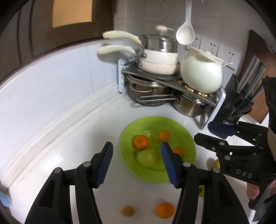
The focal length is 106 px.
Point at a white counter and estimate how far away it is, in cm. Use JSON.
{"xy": [86, 137], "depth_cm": 30.4}
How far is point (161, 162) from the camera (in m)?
0.258
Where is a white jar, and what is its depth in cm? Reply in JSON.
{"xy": [201, 76], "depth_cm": 24.5}
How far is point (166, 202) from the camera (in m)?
0.166
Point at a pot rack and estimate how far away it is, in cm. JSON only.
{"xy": [155, 80], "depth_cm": 34.2}
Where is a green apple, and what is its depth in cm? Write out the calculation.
Location: (147, 157)
Endpoints: (138, 163), (156, 153)
Size in pixels = √((156 - 138)² + (163 - 153)²) = 21 px
True size ≈ 4.7 cm
Depth = focal length × true size / size in pixels = 106 × 4.7 / 21 = 23.7 cm
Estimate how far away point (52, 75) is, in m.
0.211
